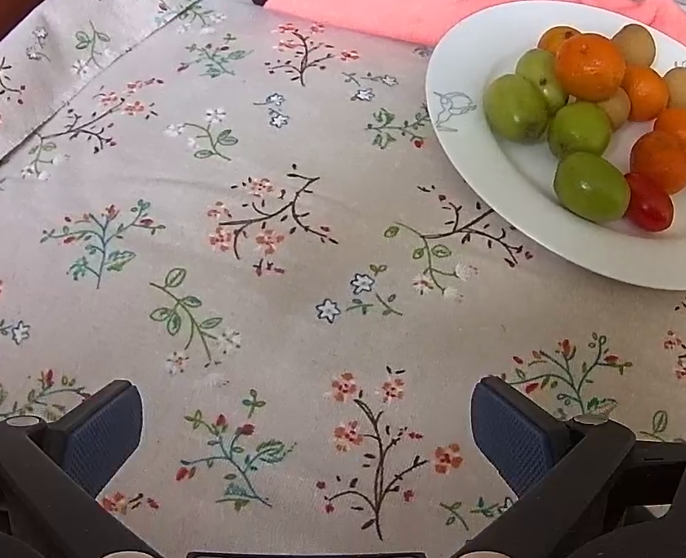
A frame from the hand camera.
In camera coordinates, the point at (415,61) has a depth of 322 mm.
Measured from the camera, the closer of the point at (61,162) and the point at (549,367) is the point at (549,367).
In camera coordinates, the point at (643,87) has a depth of 275 mm.
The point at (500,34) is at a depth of 317 mm.
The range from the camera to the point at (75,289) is 239 mm.
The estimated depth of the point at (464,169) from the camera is 257 mm.
